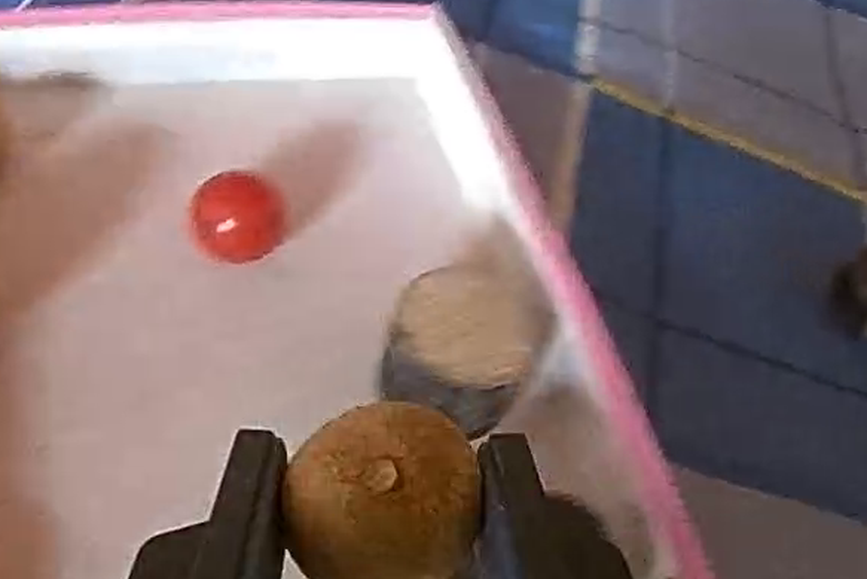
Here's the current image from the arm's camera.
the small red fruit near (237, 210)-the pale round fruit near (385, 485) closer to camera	the pale round fruit
